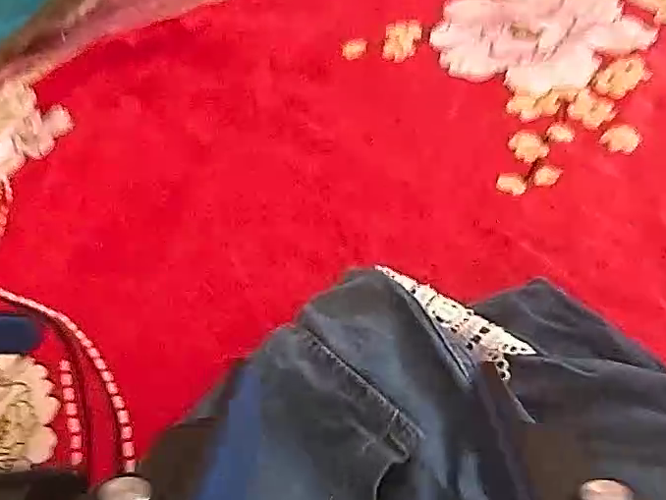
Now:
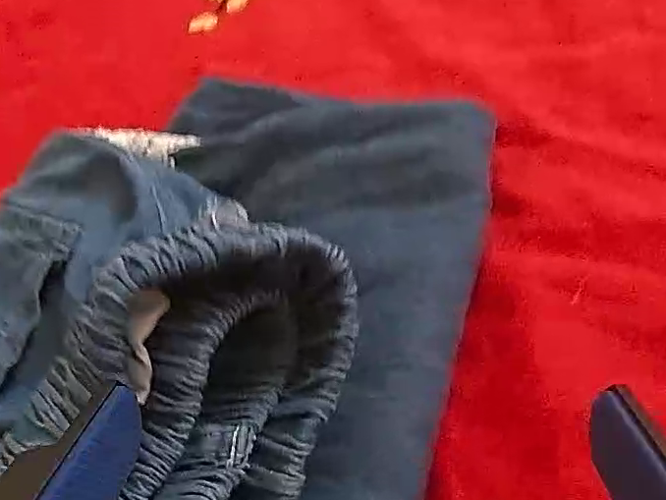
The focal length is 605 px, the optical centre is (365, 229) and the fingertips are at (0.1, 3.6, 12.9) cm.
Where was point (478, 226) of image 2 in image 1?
out of view
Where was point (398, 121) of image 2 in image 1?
out of view
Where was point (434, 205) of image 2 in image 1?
out of view
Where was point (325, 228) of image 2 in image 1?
[621, 473]
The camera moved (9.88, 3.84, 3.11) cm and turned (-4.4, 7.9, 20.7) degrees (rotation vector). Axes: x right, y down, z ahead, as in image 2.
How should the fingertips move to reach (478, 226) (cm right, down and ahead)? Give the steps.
Same point in image 1: out of view, so can't triangulate
Estimated depth ≈ 16.9 cm
Right of the camera = (x − centre x) × depth / focal length = (478 − 365) × 16.9 / 605 = 3.2 cm
Down from the camera = (y − centre y) × depth / focal length = (226 − 229) × 16.9 / 605 = -0.1 cm
From the fingertips = (right, down, depth) − fingertips = (3.2, -0.1, 16.9) − (0.1, 3.6, 12.9) = (3.1, -3.7, 4.0) cm
Would the fingertips close on that exact spot? no
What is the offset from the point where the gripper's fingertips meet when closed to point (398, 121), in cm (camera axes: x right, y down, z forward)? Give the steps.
Same point in image 1: out of view, so can't triangulate
Estimated depth ≈ 18.4 cm
Right of the camera = (x − centre x) × depth / focal length = (398 − 365) × 18.4 / 605 = 1.0 cm
Down from the camera = (y − centre y) × depth / focal length = (121 − 229) × 18.4 / 605 = -3.3 cm
From the fingertips = (right, down, depth) − fingertips = (1.0, -3.3, 18.4) − (0.1, 3.6, 12.9) = (0.9, -6.9, 5.5) cm
Would the fingertips close on that exact spot? no
